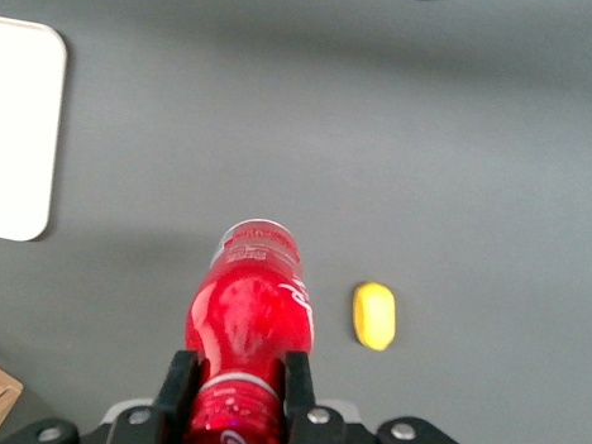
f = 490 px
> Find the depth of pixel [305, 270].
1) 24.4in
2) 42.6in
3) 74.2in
1
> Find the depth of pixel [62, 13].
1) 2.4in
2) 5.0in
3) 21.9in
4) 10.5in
3
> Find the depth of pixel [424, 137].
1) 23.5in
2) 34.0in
1
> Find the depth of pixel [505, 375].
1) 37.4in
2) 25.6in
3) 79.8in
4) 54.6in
2
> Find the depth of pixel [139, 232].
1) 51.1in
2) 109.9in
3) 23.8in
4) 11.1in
3
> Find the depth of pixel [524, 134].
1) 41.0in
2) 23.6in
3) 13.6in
2
